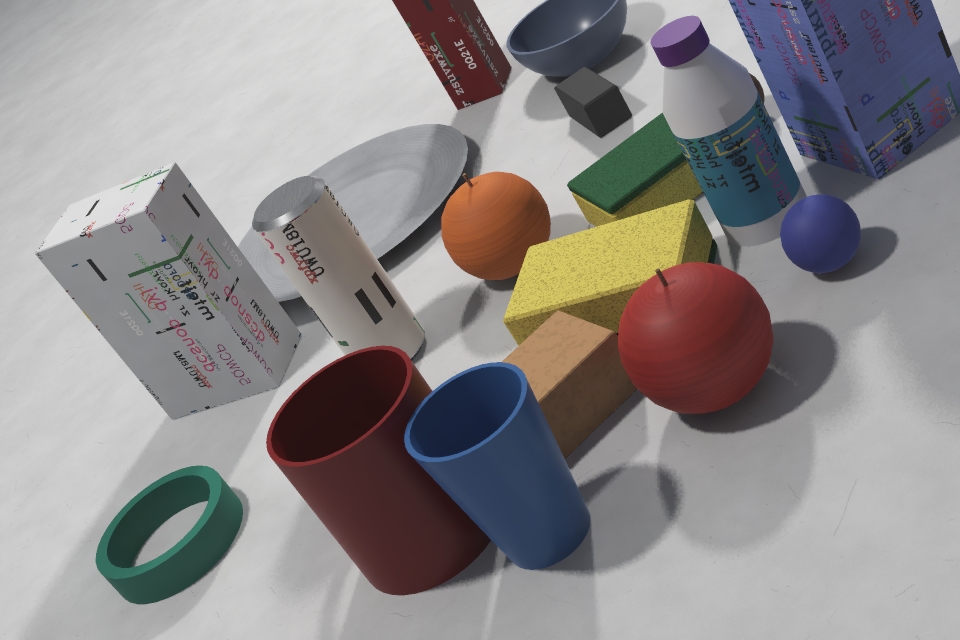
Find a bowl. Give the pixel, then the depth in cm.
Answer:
[562, 26], 120.5 cm

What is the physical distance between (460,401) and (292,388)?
11.50 inches

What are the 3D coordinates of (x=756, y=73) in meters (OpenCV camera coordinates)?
(0.193, -0.172, 1.013)

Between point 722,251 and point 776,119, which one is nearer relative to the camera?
point 722,251

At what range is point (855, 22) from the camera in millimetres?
798

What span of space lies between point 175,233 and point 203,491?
0.170 meters

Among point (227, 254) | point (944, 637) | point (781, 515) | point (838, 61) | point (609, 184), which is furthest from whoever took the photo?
point (227, 254)

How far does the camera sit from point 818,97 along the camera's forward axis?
2.731 ft

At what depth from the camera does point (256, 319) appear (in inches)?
39.58

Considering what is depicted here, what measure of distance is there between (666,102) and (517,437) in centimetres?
24.2

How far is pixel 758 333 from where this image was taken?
71.7 cm

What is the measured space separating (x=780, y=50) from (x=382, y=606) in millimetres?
386

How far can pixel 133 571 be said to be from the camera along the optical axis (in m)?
0.868

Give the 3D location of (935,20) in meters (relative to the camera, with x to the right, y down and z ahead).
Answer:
(0.258, -0.170, 0.821)

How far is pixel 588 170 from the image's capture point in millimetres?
952

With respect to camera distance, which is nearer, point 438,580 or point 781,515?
point 781,515

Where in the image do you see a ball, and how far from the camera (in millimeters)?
[820, 233], 767 millimeters

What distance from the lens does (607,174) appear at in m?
0.935

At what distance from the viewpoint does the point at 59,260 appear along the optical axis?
0.971 metres
